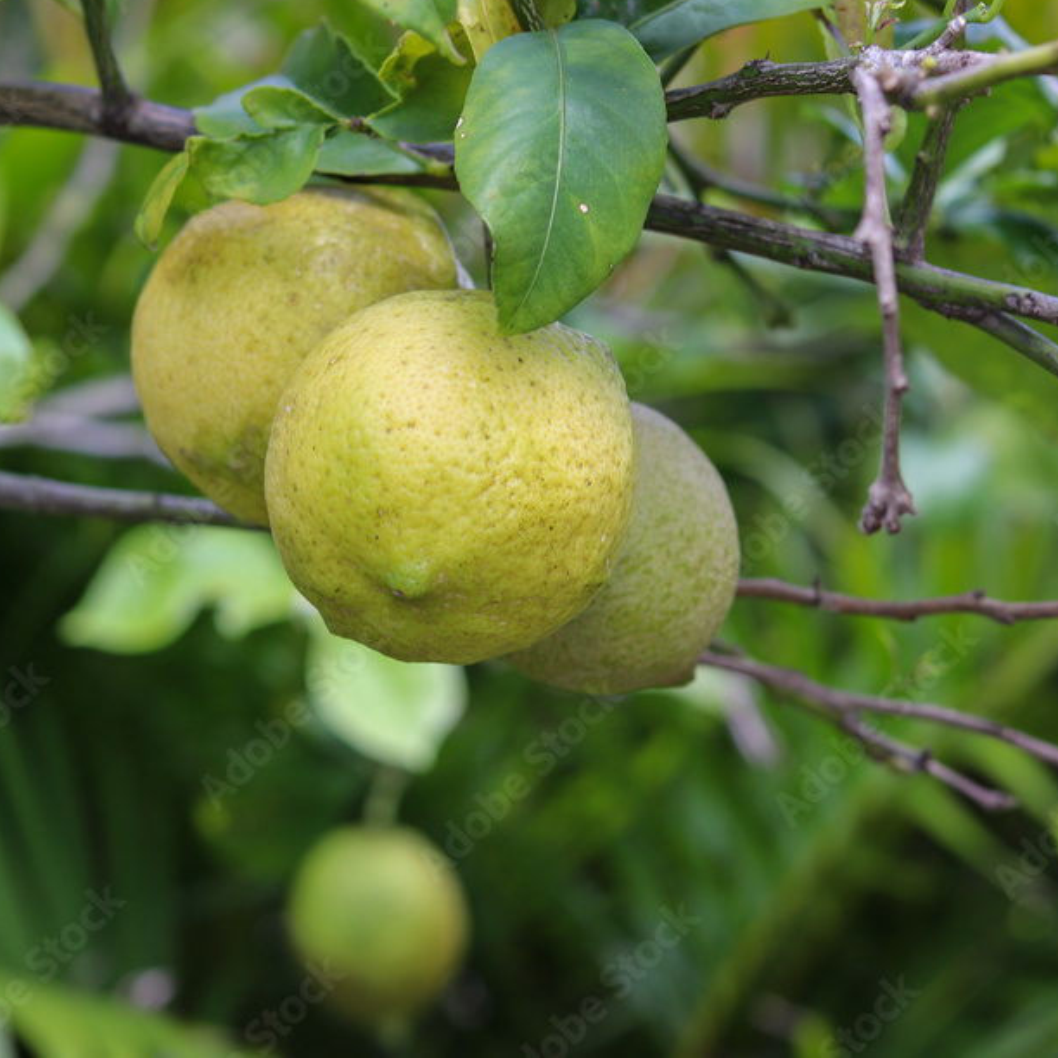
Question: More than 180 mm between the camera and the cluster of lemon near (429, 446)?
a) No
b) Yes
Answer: b

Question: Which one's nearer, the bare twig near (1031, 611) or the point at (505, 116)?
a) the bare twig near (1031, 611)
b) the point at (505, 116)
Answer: b

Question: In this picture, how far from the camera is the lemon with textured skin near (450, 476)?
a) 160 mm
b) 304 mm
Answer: b

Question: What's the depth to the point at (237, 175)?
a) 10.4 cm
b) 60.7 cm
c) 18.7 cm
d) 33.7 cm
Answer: d

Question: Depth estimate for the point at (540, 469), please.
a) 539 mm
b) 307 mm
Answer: b

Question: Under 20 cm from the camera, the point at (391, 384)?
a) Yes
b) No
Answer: b

